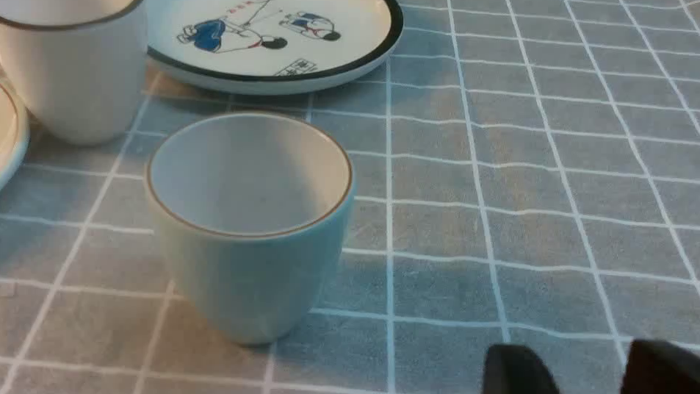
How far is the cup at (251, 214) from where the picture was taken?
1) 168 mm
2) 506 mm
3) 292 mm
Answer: 3)
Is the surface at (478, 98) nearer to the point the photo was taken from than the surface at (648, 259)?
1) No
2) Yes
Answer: 1)
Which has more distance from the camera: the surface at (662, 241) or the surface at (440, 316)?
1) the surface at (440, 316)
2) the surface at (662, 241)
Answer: 2)
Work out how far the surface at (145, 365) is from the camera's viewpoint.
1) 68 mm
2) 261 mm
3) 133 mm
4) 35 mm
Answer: 2)
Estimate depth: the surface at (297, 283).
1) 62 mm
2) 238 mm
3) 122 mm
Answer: 2)
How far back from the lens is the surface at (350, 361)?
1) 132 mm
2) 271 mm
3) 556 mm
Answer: 2)
